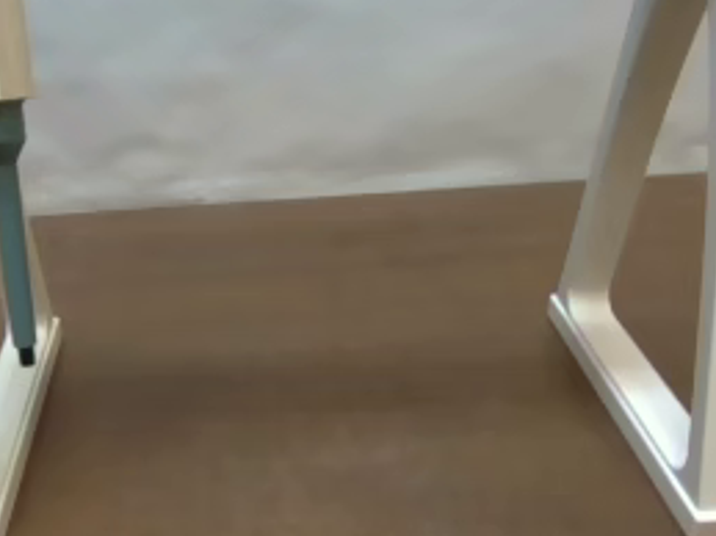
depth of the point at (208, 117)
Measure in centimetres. ~60.5 cm.
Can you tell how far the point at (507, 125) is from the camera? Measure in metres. ~0.642 m.
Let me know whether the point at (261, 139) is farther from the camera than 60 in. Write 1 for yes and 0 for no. 0
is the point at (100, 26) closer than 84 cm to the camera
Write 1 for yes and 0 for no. 1
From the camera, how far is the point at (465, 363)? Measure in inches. ~18.2 in.
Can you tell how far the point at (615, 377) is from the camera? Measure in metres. ~0.425 m.
